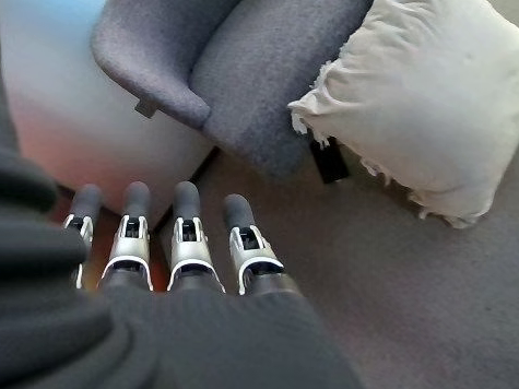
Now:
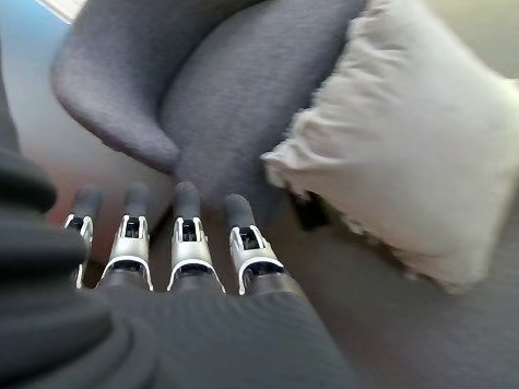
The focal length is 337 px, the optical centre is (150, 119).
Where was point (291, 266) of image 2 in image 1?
[312, 215]
